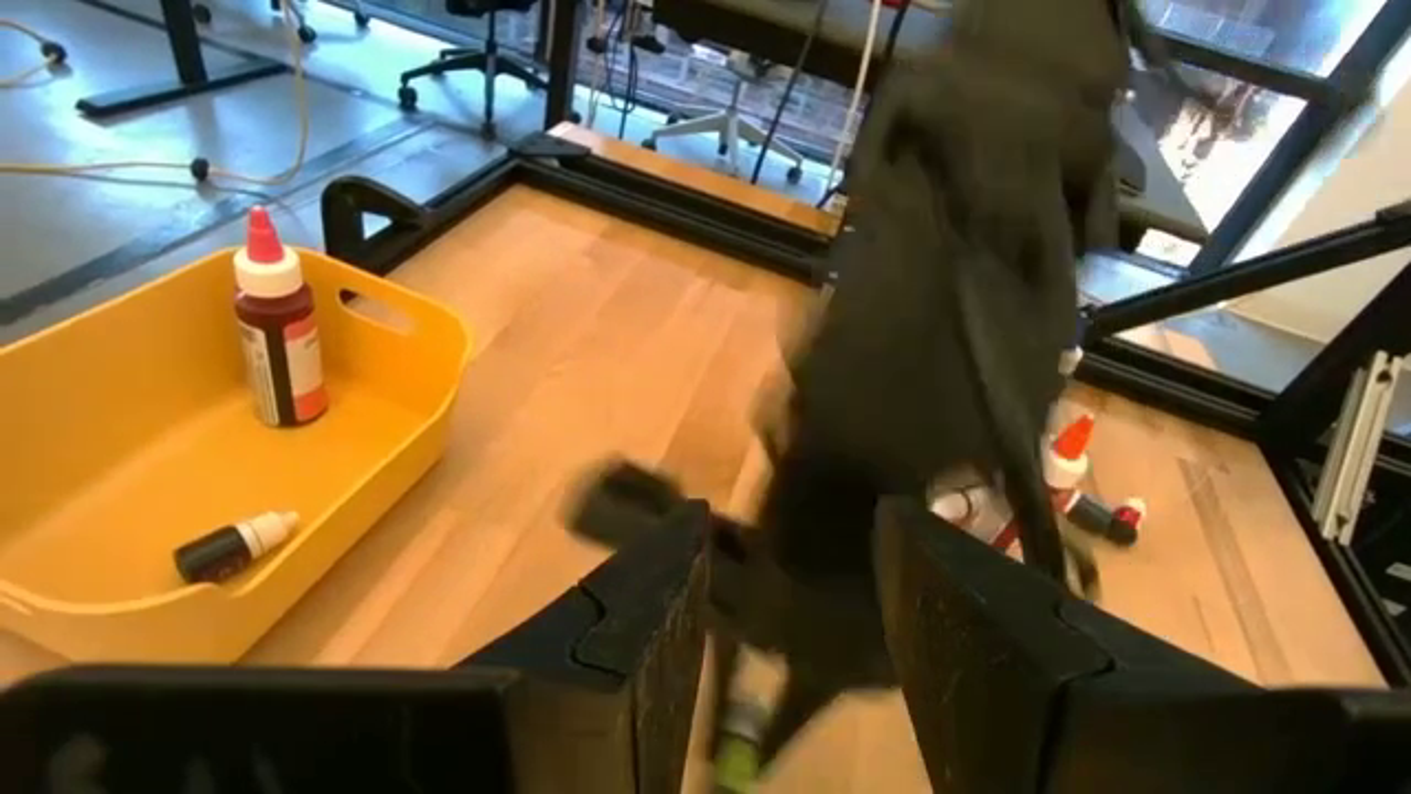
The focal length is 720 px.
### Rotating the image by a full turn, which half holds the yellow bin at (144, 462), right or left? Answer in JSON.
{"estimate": "left"}

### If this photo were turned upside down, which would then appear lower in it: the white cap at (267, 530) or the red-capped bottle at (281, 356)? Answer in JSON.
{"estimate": "the red-capped bottle"}

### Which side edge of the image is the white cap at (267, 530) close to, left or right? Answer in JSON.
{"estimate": "left"}

